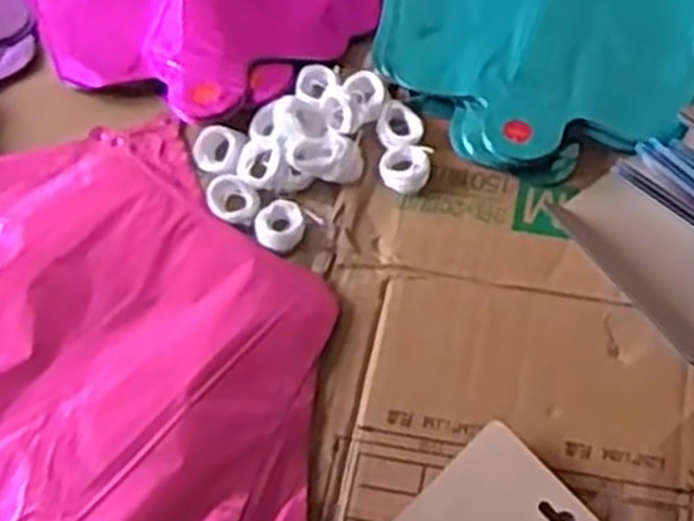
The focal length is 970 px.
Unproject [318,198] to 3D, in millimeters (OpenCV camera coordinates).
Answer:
(-14, -35, 540)

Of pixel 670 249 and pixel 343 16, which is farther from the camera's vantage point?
pixel 343 16

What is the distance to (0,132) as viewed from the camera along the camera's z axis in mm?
586

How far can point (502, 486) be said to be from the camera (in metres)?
0.451

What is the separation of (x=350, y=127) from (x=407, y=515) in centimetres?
21.5

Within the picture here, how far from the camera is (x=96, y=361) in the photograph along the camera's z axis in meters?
0.504

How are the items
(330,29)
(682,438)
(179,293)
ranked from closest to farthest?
(682,438), (179,293), (330,29)

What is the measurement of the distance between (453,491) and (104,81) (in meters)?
0.310

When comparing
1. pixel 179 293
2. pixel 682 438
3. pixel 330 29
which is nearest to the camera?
pixel 682 438

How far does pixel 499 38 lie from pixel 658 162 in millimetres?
125

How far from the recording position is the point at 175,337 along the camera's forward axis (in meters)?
0.504

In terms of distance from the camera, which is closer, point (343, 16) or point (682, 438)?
point (682, 438)

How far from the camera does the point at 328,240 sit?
20.68 inches

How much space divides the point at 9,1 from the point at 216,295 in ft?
0.810

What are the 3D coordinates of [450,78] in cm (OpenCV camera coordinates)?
(6.1, -10.5, 55.5)

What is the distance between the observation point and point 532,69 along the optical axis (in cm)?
54.8

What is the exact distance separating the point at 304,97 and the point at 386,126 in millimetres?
52

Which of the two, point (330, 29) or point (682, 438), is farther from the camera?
point (330, 29)

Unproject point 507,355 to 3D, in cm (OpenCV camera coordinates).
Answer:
(8.2, 4.8, 48.7)

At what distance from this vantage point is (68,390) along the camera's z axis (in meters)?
0.499

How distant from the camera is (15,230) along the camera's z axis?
54.3cm

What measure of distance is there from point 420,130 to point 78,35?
0.699ft

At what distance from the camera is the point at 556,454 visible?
463 mm
